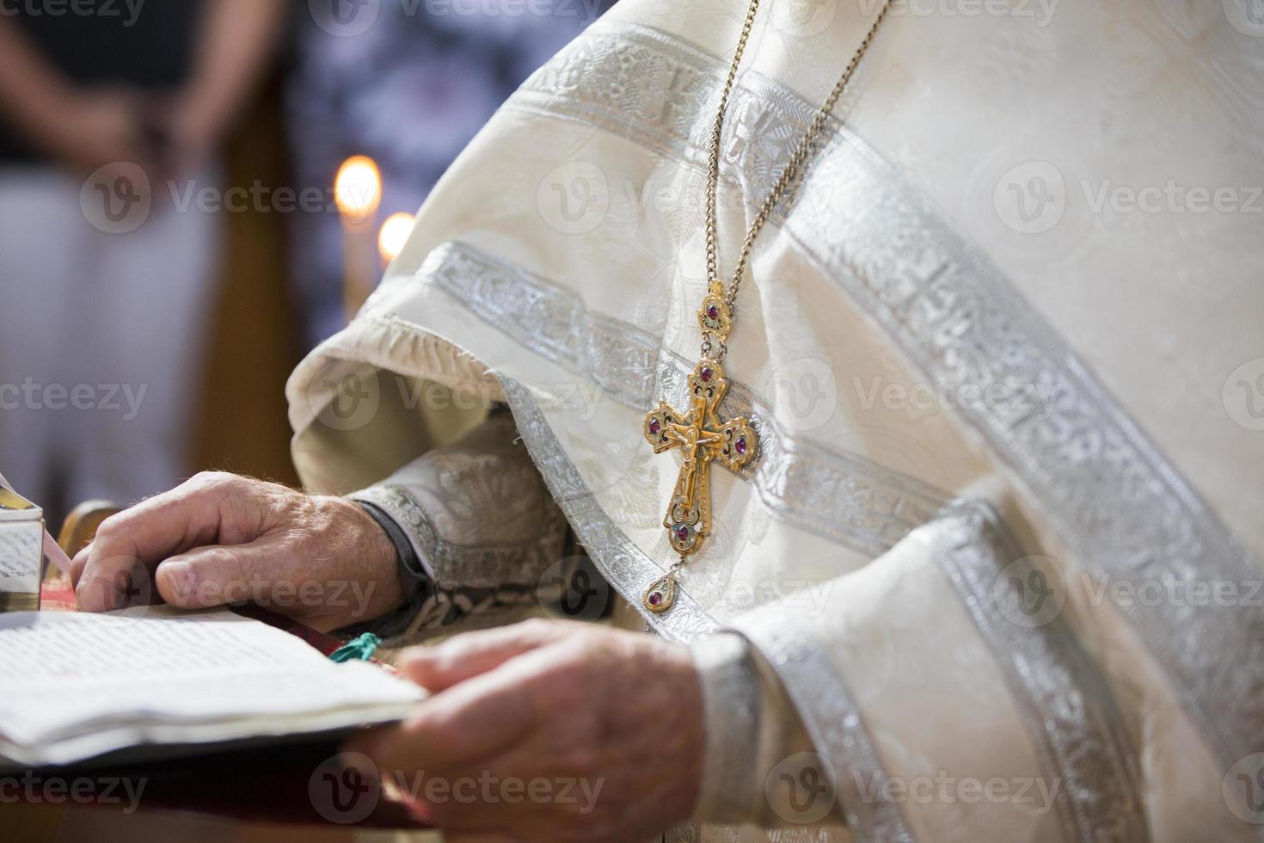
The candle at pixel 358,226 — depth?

Roughly 138.8 cm

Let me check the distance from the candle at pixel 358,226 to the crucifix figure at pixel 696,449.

Roughly 69.1 cm

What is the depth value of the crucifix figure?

Roughly 76.6 cm

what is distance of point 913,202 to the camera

Roughly 69.0 cm

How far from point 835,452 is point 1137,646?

Roughly 14.7 cm

